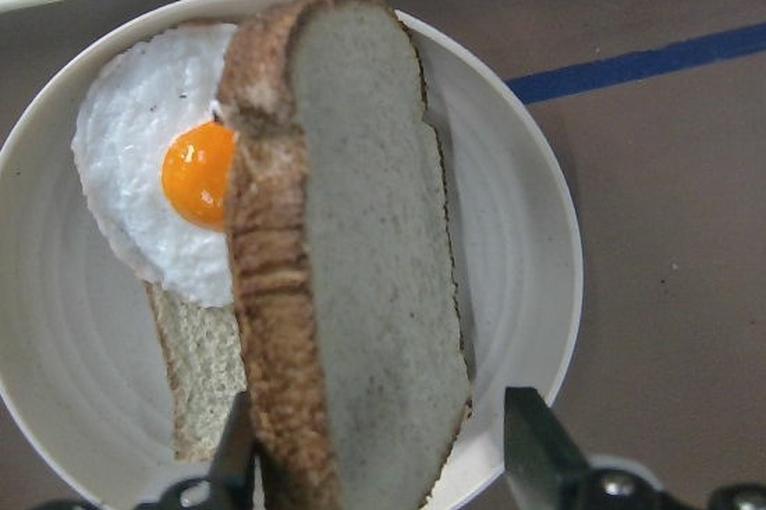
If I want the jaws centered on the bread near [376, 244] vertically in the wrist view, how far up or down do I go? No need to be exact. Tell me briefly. It's 0.05 meters up.
